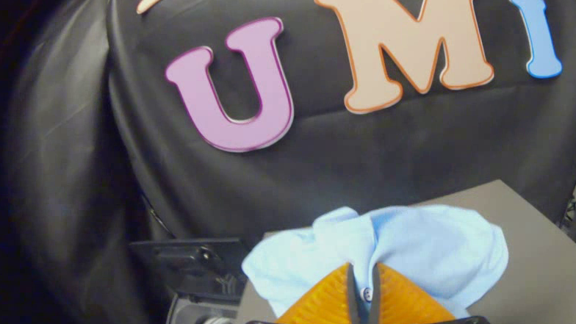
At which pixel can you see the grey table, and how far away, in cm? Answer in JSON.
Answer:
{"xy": [552, 275], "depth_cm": 8.5}

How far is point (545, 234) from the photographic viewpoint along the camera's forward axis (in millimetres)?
130

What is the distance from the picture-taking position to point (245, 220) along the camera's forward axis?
0.672m

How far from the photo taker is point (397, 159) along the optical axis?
0.488 metres

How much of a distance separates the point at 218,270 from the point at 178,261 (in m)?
0.091

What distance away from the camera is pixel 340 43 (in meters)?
0.399

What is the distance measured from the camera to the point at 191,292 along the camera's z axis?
492 mm

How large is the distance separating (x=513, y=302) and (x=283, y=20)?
58.2cm

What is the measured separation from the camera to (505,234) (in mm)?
164

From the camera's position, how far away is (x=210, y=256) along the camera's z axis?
16.01 inches

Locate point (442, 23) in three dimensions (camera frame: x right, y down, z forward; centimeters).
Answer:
(26.5, -31.6, 31.9)

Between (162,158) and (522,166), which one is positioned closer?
(522,166)

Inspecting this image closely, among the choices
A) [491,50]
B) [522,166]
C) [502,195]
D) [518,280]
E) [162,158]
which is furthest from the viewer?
[162,158]

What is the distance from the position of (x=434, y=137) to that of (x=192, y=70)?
1.889 ft

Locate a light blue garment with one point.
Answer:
[405, 246]

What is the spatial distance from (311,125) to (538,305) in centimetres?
50.2

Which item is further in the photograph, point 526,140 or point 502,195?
point 526,140

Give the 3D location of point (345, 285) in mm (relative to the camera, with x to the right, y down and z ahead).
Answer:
(25, 74, 107)

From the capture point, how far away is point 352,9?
0.357 m
